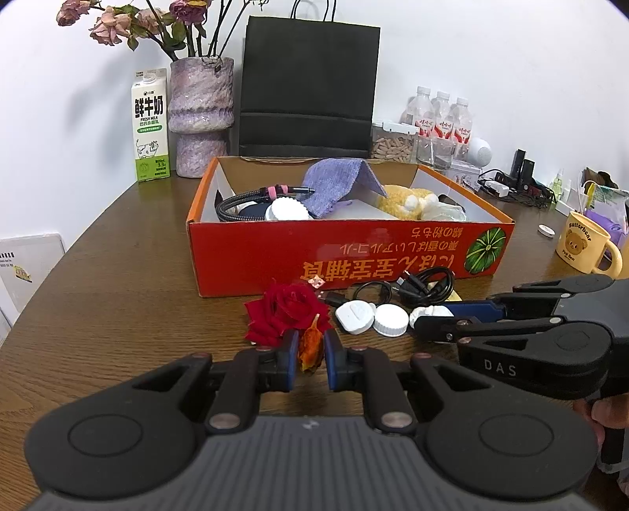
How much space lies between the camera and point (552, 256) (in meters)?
0.377

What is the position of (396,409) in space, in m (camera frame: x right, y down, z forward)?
(0.021, 0.036, 0.064)

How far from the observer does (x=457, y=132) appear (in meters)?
0.621

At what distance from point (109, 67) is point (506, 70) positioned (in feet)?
3.444

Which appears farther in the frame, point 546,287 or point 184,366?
point 546,287

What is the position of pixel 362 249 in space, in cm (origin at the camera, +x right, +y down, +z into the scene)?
(4.2, -1.1, 24.0)

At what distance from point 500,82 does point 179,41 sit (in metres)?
0.819

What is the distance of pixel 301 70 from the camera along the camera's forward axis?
1.505 ft

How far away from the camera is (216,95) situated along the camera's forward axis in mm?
453

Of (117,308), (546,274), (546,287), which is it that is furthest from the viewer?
(546,274)

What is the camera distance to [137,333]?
0.198 metres

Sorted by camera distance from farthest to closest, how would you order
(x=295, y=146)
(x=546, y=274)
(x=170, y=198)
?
(x=295, y=146) → (x=170, y=198) → (x=546, y=274)

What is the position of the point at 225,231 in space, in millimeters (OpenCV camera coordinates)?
(-62, -23, 206)

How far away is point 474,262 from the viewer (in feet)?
0.928

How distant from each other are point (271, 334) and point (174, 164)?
1.817ft

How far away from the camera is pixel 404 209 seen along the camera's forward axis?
0.339m

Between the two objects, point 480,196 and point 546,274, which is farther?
point 480,196

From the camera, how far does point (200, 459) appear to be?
4.4 centimetres

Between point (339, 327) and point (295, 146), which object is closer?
point (339, 327)

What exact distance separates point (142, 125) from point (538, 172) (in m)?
1.167

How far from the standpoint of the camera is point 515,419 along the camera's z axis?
49 millimetres

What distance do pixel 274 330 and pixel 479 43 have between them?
863 mm

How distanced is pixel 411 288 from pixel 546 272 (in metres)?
0.268
